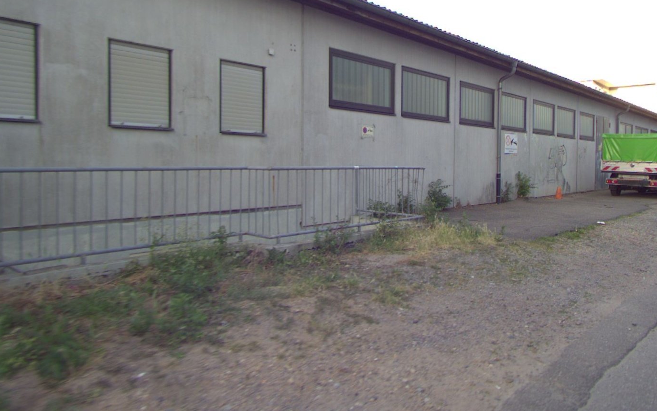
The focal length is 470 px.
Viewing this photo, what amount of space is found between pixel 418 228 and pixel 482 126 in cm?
614

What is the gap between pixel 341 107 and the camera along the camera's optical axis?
333 inches

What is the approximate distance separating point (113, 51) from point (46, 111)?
1.03 m

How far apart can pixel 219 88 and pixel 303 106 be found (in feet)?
5.27

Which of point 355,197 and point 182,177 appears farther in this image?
point 355,197

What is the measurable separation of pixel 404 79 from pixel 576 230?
14.2 ft

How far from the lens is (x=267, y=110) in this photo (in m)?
7.32

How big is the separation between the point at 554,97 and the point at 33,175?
15103 millimetres

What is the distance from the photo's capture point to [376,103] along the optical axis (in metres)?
9.10

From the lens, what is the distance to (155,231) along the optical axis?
6.18m

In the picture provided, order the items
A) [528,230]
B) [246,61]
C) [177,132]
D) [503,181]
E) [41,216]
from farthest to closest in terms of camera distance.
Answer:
[503,181], [528,230], [246,61], [177,132], [41,216]

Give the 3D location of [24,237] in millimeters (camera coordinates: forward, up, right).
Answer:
(5251, -318, -3250)

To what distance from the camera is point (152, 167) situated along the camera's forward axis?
614 cm

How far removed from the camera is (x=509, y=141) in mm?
13195

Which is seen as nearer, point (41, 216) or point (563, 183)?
point (41, 216)

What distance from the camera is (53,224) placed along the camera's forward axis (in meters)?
5.39

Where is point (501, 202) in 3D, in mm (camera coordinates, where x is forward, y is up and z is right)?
(12304, 69, 4558)

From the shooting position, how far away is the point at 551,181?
52.7ft

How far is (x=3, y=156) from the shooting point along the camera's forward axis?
5.05m

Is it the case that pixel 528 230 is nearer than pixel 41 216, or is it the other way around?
pixel 41 216

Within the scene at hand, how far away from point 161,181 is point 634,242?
298 inches

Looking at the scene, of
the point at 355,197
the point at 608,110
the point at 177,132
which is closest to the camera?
the point at 177,132

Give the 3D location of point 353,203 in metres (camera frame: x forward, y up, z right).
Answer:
(8.83, 0.05, 0.46)
